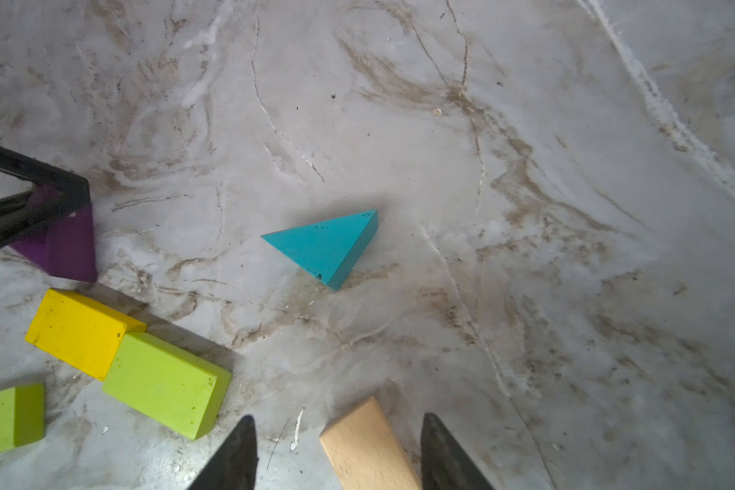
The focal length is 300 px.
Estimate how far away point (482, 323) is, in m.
0.149
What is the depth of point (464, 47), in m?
0.182
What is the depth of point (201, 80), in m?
0.208
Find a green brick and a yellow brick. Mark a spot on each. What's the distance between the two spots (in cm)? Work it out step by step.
Green brick: pixel (159, 380), depth ≈ 15.2 cm
Yellow brick: pixel (76, 330), depth ≈ 16.6 cm
Offset in the image plane ≈ 5.8 cm
Depth offset = 16.6 - 15.2 = 1.4 cm
Total distance = √(offset in the image plane² + depth offset²) = √(5.8² + 1.4²) = 6.0 cm
